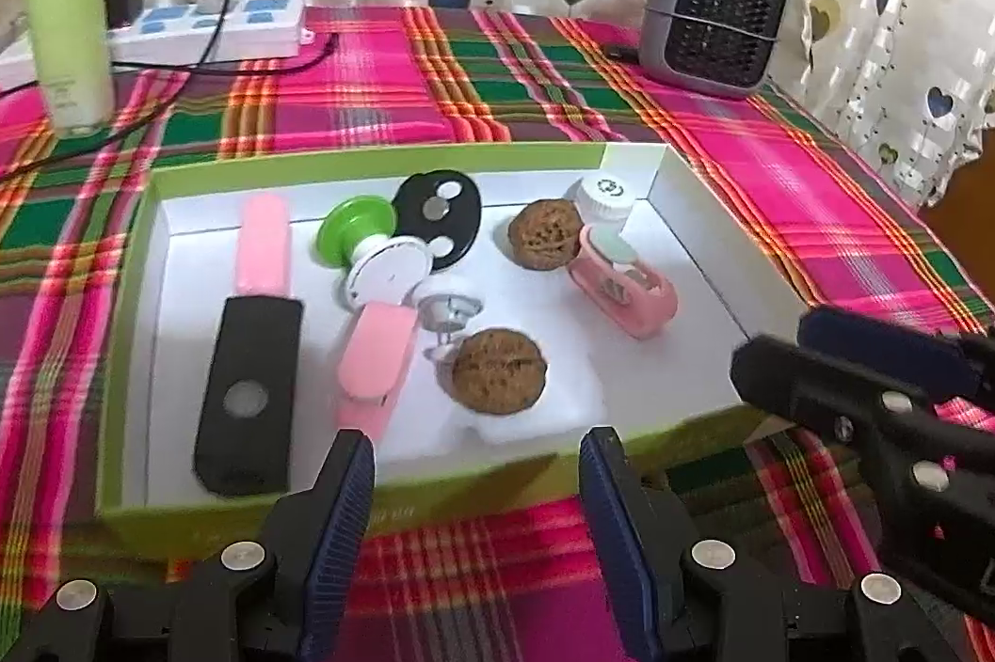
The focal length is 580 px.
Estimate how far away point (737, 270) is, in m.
0.235
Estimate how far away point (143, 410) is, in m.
0.160
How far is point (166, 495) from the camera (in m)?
0.149
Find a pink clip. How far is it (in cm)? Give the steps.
Position in the image: (378, 354)
Opposite edges: (343, 357), (404, 380)
Size in the image = √((404 - 343)² + (380 - 357)²) = 65 px
True size ≈ 2.0 cm
Distance = focal length · true size / size in the image = 580 · 2.0 / 65 = 17.8 cm
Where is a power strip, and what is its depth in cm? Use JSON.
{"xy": [264, 27], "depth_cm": 35.2}
